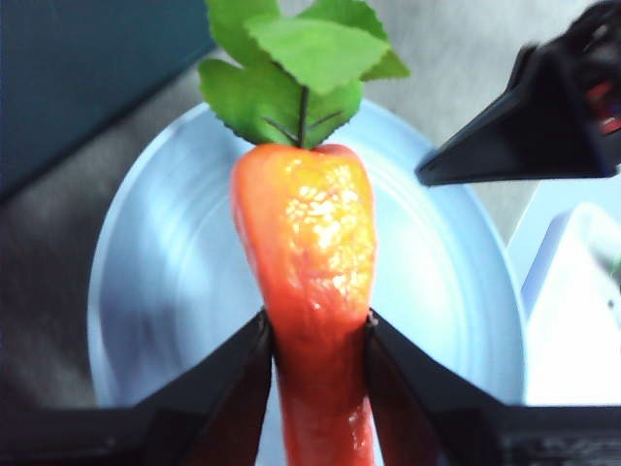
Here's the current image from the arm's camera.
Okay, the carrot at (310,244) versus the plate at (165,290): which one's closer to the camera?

The carrot.

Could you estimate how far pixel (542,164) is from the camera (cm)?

20 cm.

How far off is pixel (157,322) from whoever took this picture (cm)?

19 cm.

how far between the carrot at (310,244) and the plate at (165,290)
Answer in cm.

11 cm.

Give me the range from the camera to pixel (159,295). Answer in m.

0.19 m.

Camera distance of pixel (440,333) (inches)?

10 in.

